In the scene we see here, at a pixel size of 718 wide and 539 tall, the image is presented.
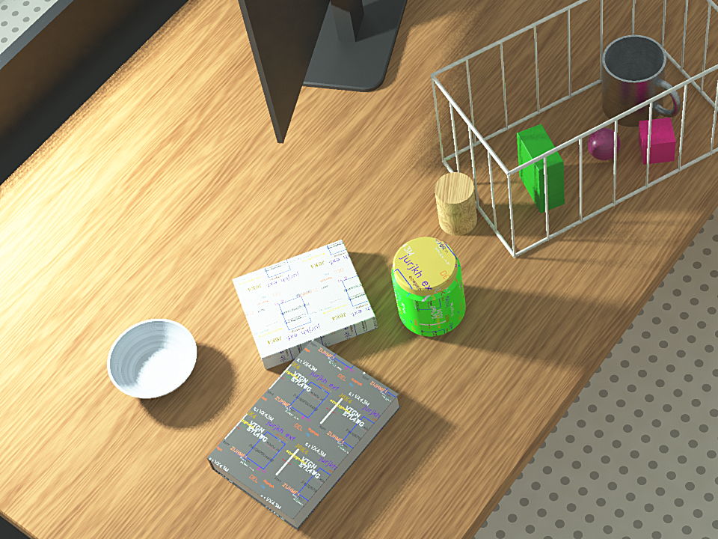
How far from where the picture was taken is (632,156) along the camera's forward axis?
6.365 feet

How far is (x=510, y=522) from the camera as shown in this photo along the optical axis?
2.669 m

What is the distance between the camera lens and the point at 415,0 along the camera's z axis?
2.146 m

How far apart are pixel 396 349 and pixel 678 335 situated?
116.2 centimetres

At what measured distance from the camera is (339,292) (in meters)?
1.847

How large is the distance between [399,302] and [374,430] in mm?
160

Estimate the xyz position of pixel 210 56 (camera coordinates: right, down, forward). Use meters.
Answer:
(-0.215, -0.308, 2.136)

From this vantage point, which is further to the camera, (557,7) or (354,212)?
(557,7)

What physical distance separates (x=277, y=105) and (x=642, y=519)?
1182 millimetres

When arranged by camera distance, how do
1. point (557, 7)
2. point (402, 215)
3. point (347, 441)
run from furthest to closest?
point (557, 7)
point (402, 215)
point (347, 441)

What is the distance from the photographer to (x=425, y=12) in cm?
213.0

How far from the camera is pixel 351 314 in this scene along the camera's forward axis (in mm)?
1826

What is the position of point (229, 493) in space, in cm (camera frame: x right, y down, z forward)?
(-15.2, 26.5, 174.3)

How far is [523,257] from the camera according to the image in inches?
73.80

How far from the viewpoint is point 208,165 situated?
2.024 meters

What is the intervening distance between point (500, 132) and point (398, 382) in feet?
1.312

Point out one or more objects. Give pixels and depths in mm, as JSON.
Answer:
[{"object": "box", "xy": [535, 172], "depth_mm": 1850}, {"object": "cylinder", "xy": [455, 203], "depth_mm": 1849}]
